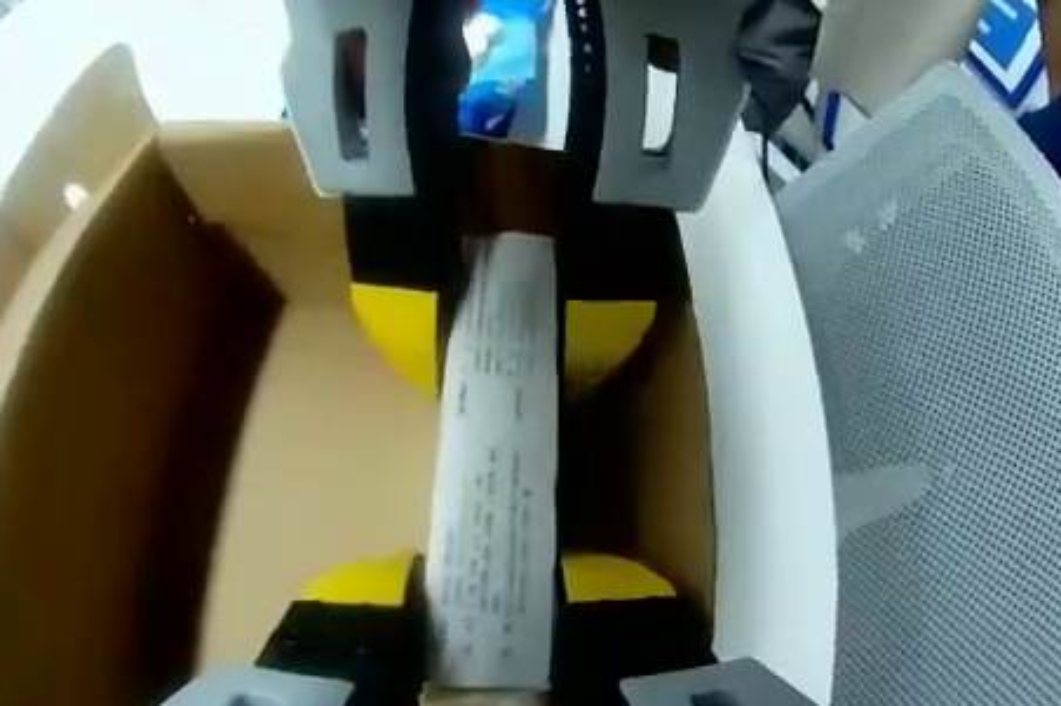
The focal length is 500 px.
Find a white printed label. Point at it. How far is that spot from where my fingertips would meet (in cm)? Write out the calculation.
Where the fingertips would meet: pixel (477, 524), depth ≈ 12.4 cm
White printed label: pixel (494, 542), depth ≈ 10.2 cm
Forward = object depth - fingertip depth = 10.2 - 12.4 = -2.2 cm
Right of the fingertips ≈ 0.4 cm
Down from the fingertips ≈ -0.4 cm
Total distance = √(forward² + right² + down²) = √((-2.2)² + 0.4² + (-0.4)²) = 2.3 cm
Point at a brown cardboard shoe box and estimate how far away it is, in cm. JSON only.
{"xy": [179, 437], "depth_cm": 14.3}
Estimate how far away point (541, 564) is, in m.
0.100
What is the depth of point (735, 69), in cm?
7.0
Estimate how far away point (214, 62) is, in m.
0.283
